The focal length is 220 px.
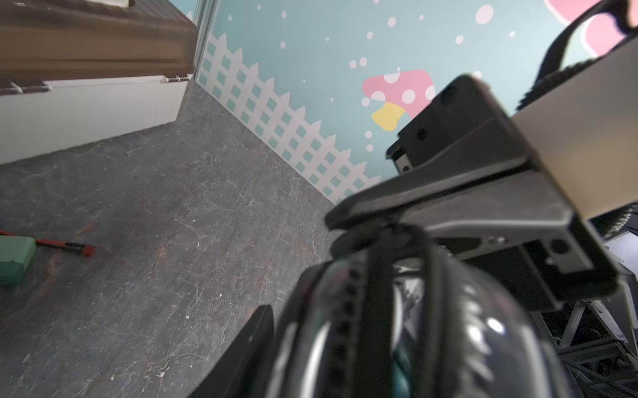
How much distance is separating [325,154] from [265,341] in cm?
64.9

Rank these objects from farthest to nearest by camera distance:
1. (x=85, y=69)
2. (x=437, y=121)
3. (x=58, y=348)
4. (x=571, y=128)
1. (x=85, y=69)
2. (x=58, y=348)
3. (x=437, y=121)
4. (x=571, y=128)

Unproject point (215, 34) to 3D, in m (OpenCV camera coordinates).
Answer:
(-0.315, -0.442, 0.663)

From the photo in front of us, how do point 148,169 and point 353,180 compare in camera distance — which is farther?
point 353,180

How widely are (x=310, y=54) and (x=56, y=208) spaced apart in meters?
0.581

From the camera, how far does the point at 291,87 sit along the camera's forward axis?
2.149 feet

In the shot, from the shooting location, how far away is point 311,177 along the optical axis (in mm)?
761

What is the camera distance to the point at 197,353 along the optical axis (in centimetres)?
31.0

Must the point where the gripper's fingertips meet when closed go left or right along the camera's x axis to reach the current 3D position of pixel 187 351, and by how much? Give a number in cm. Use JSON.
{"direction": "left", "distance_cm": 18.4}

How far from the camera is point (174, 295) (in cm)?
33.5

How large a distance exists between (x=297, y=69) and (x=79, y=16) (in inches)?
17.24

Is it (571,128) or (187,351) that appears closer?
(571,128)

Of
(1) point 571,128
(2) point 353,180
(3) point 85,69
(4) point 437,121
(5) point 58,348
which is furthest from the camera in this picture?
(2) point 353,180

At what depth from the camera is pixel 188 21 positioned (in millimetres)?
411

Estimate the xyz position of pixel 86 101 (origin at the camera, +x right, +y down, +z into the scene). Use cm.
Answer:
(-35.3, -12.9, 33.4)

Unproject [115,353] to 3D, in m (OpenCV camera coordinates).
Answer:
(-0.247, 0.180, 0.267)

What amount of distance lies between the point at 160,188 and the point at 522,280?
1.681ft

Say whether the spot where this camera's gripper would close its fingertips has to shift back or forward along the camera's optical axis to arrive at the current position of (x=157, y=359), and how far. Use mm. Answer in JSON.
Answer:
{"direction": "forward", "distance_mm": 189}

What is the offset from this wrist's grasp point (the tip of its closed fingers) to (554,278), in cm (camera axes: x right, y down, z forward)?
(10.4, -1.5, 0.5)

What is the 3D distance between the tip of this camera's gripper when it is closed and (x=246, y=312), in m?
0.340

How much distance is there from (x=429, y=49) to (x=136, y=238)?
0.680m

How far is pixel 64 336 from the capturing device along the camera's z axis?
25.3 centimetres

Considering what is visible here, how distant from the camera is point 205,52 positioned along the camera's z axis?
27.48 inches

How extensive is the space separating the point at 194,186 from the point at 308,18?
0.476 metres

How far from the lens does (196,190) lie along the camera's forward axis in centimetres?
46.6

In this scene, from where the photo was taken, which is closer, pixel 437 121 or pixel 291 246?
pixel 437 121

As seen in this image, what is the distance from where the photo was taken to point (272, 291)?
427 millimetres
